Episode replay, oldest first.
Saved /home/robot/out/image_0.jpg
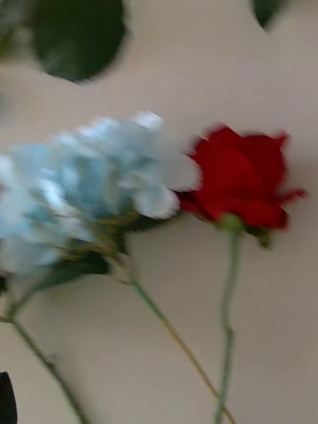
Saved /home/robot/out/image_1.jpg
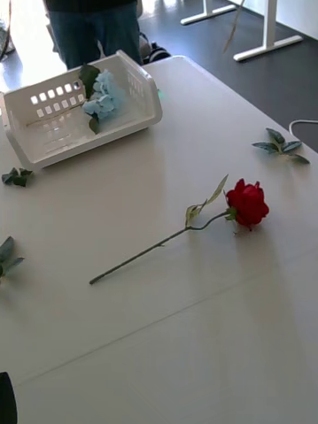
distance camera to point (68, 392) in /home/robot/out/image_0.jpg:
300 millimeters
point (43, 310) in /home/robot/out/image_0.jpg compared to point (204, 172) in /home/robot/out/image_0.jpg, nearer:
point (204, 172) in /home/robot/out/image_0.jpg
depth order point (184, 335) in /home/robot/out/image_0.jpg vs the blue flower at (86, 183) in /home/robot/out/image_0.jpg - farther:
point (184, 335) in /home/robot/out/image_0.jpg
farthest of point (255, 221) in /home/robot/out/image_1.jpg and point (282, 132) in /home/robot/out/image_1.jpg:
point (282, 132) in /home/robot/out/image_1.jpg
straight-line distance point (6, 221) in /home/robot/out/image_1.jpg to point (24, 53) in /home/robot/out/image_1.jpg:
3752 millimeters
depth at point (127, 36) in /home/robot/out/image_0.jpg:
324 millimeters
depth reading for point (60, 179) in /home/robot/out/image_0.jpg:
224 millimeters
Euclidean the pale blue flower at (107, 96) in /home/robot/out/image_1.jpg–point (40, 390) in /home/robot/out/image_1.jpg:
700 millimeters
